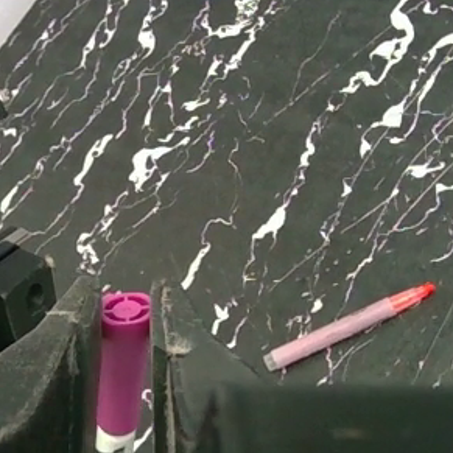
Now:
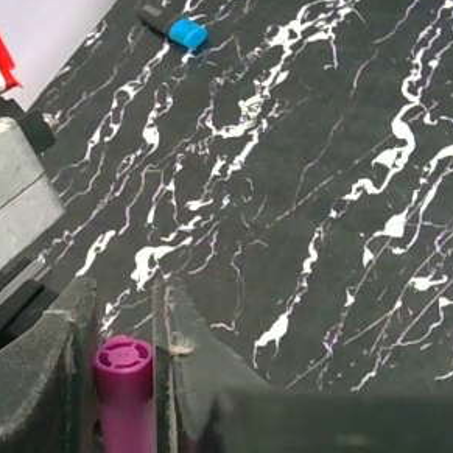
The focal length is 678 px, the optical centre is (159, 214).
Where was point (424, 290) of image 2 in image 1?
[421, 177]
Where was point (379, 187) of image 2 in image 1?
[377, 79]
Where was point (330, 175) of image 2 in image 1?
[328, 69]
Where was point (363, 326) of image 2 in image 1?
[360, 214]
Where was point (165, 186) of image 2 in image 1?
[161, 88]
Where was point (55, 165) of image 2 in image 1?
[50, 74]
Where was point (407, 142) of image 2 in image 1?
[406, 33]
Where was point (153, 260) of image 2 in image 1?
[150, 161]
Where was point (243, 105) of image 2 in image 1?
[239, 4]
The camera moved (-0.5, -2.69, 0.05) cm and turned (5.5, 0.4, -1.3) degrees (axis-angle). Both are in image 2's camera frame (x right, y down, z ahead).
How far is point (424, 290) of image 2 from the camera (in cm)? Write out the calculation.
Match in image 1: (421, 177)
Lens distortion: small
Without the rotation = (421, 177) rotated by (-5.5, -0.4, 1.3) degrees = (416, 248)
Shift in y = 248 − 290 = -42 px
Pixels from centre = 248 − 214 = 34 px
Depth = (focal length × move down − pixels from centre × move ahead) ÷ shift = (678 × (-2.69) − 34 × 0.05) ÷ (-42) = (-1823.82 − 1.7) ÷ (-42) = -1825.52 ÷ (-42) = 43.5 cm
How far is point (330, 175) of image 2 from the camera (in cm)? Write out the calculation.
Match in image 1: (328, 69)
Lens distortion: small
Without the rotation = (328, 69) rotated by (-5.5, -0.4, 1.3) degrees = (323, 140)
Shift in y = 140 − 175 = -35 px
Pixels from centre = 140 − 214 = -74 px
Depth = (focal length × move down − pixels from centre × move ahead) ÷ shift = (678 × (-2.69) − (-74) × 0.05) ÷ (-35) = (-1823.82 − (-3.7)) ÷ (-35) = -1820.12 ÷ (-35) = 52.0 cm
